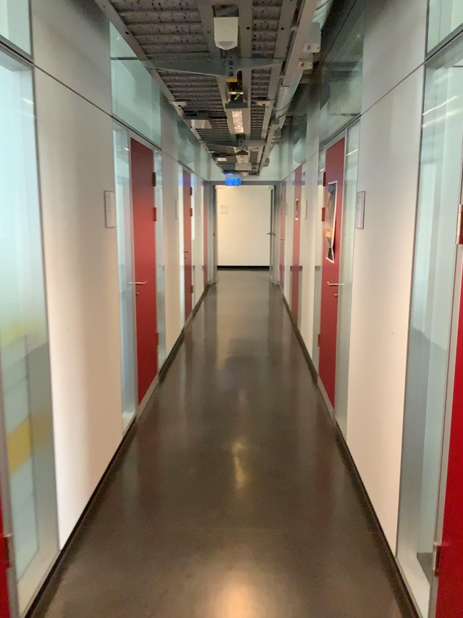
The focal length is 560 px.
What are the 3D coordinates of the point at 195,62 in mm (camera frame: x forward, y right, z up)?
(2653, -169, 1170)

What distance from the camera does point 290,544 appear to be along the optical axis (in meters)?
2.73

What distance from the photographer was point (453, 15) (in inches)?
83.7

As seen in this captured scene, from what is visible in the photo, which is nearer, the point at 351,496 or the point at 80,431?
the point at 80,431

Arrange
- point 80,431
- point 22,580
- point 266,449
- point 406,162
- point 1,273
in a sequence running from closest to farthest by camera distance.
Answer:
point 1,273, point 22,580, point 406,162, point 80,431, point 266,449

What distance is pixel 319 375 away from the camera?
16.2ft

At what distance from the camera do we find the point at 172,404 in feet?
15.3

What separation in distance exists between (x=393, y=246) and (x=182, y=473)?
74.7 inches

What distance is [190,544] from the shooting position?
2726mm

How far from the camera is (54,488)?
8.30 feet

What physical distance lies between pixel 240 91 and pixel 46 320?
1.71m

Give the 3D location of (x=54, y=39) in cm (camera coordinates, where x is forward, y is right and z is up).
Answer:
(239, -76, 116)

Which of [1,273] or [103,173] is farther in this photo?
[103,173]

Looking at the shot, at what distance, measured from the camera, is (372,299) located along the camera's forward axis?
290cm

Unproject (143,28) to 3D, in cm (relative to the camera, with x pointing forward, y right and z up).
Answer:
(226, -36, 114)

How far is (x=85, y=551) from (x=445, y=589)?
165 centimetres

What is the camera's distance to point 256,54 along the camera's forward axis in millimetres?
2473

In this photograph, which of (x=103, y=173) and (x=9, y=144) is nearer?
(x=9, y=144)

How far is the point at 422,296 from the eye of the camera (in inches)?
92.3

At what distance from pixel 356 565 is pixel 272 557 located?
38cm

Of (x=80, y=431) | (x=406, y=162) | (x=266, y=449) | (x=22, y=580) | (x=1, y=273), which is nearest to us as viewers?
(x=1, y=273)

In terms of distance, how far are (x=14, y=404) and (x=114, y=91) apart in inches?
82.4

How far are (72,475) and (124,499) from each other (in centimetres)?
53
